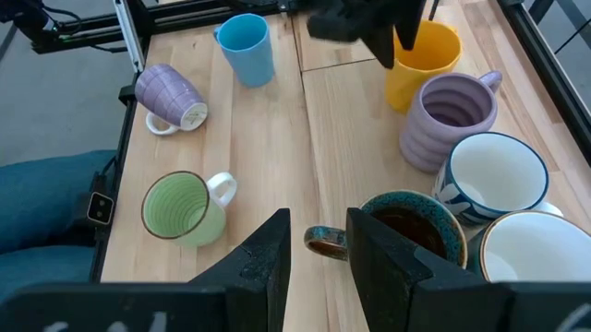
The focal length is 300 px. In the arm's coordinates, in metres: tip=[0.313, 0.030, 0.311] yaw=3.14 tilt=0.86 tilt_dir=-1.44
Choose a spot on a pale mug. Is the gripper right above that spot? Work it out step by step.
Pale mug: pixel (536, 258)
Going straight down, the gripper lands at: (336, 299)
Gap right in the image ≈ 0.167 m
Gap up in the image ≈ 0.016 m
Image right, in the arm's axes = (cos(yaw), sin(yaw)) = (cos(3.14), sin(3.14)) = (-1.000, 0.002)
Image up, in the arm's axes = (-sin(yaw), cos(yaw)) = (-0.002, -1.000)
Move = gap right × image right + gap up × image up = 0.167 × (-1.000, 0.002) + 0.016 × (-0.002, -1.000) = (-0.167, -0.016) m
New position = tip + move = (0.313, 0.030) + (-0.167, -0.016) = (0.146, 0.014) m
Distance to move = √((-0.167)² + (-0.016)²) = 0.168 m
Lined up (within 0.02 m)? 0.168 ≥ 0.02, so no
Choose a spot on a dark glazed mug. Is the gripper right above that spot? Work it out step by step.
Dark glazed mug: pixel (411, 226)
Going straight down, the gripper lands at: (336, 299)
Gap right in the image ≈ 0.081 m
Gap up in the image ≈ 0.057 m
Image right, in the arm's axes = (cos(yaw), sin(yaw)) = (cos(3.14), sin(3.14)) = (-1.000, 0.002)
Image up, in the arm's axes = (-sin(yaw), cos(yaw)) = (-0.002, -1.000)
Move = gap right × image right + gap up × image up = 0.081 × (-1.000, 0.002) + 0.057 × (-0.002, -1.000) = (-0.081, -0.057) m
New position = tip + move = (0.313, 0.030) + (-0.081, -0.057) = (0.232, -0.027) m
Distance to move = √((-0.081)² + (-0.057)²) = 0.099 m
Lined up (within 0.02 m)? 0.099 ≥ 0.02, so no
